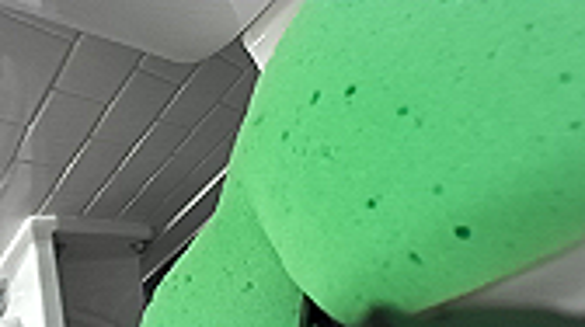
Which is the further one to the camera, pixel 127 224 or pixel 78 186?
pixel 127 224

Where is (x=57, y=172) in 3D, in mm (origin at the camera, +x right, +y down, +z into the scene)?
(-398, 10, 530)

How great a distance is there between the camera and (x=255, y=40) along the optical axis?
0.895ft

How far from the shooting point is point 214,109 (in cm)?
57.3

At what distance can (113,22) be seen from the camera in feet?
0.777

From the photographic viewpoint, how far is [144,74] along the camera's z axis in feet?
1.494

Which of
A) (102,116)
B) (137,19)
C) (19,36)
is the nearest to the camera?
(137,19)

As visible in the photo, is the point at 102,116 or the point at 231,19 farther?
the point at 102,116

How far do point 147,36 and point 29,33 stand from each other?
212 millimetres

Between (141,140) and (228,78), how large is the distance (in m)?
0.198

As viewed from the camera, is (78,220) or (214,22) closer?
(214,22)

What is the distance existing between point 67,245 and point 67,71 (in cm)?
42.9

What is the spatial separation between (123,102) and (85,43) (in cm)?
10.7

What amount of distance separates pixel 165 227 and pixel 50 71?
0.537 meters

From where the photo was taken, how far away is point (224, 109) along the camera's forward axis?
58.4cm

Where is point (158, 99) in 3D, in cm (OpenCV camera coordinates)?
(-20.7, -11.1, 50.1)

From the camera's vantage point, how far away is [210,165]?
70.6cm

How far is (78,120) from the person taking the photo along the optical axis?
46.8 centimetres

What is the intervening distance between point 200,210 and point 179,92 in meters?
0.420

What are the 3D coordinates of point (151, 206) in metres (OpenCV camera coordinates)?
(-0.320, 0.099, 0.733)

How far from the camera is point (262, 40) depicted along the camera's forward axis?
0.270m

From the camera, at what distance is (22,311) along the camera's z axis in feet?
1.769

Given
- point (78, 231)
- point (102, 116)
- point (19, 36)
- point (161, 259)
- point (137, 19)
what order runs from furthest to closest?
point (161, 259) → point (78, 231) → point (102, 116) → point (19, 36) → point (137, 19)
